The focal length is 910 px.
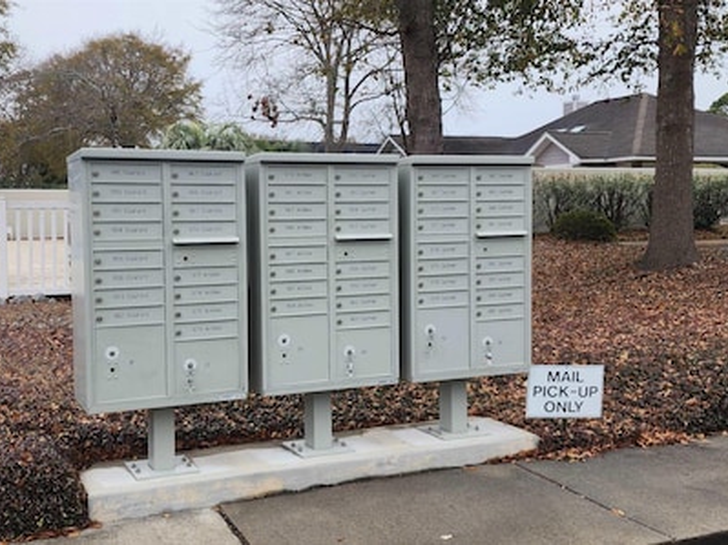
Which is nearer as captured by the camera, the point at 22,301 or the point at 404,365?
the point at 404,365

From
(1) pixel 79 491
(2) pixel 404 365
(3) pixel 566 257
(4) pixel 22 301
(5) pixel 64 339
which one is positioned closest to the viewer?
(1) pixel 79 491

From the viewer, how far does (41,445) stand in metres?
4.18

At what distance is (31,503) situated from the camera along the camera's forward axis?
152 inches

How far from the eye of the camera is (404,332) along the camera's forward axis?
15.8 feet

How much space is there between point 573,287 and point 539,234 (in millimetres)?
9333

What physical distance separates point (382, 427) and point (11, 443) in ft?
6.86

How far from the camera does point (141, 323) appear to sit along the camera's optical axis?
4.08 metres

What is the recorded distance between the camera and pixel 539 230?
22226mm

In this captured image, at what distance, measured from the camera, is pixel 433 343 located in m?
4.81

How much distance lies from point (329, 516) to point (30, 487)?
1325mm

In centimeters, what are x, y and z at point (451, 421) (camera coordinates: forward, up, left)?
(509, -83, -49)

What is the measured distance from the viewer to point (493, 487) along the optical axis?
15.0 feet

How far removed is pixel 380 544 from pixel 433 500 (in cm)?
60

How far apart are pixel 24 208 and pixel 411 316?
7676 mm

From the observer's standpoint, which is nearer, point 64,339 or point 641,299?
point 64,339

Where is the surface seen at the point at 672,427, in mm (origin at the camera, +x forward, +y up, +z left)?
(5622, -946, -1877)

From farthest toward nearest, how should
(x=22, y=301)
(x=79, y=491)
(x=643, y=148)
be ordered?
(x=643, y=148)
(x=22, y=301)
(x=79, y=491)

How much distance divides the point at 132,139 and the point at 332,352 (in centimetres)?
3333

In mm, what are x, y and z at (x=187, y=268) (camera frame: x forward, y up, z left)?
(4153, 17, 815)

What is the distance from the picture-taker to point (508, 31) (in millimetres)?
12498

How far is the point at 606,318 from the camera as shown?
31.0ft

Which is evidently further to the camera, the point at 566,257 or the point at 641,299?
the point at 566,257
